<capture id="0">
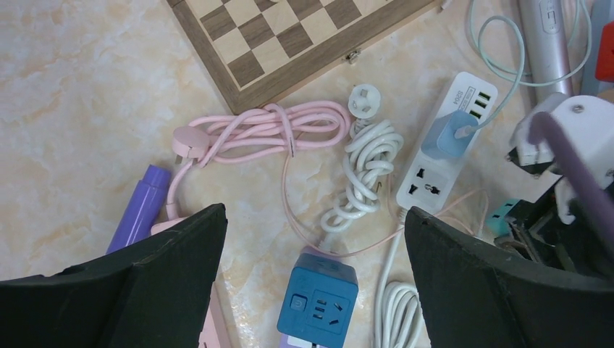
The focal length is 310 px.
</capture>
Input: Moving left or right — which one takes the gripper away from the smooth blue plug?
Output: left
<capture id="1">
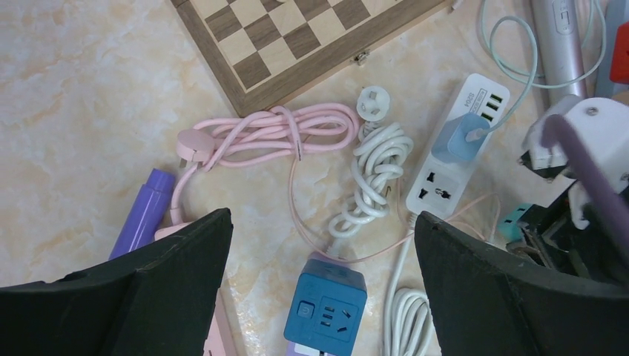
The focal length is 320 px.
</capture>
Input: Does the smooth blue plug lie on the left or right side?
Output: right
